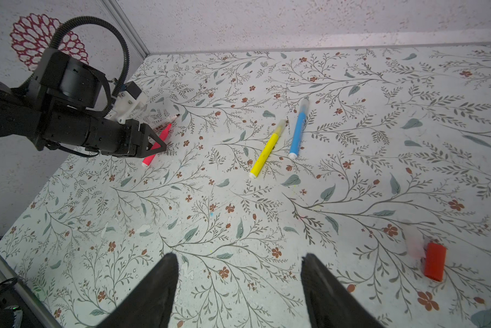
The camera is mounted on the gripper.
Prompt: Would a hand coming straight in from the left edge of the frame pass the red cap @ x=434, y=264's horizontal position before reaching the yellow pen @ x=266, y=150's?
Response: no

Prompt: Packing a shelf left to right in the order shown in the photo, does the yellow pen @ x=266, y=150 go in after or before the red cap @ x=434, y=264?
Response: before

Prompt: If the wrist turned the camera toward the blurred pale cap @ x=413, y=241, would it be turning right or left?
Response: right

Prompt: Should the camera swing right or left to carry the blurred pale cap @ x=413, y=241 away from the centre of the view?
Response: left

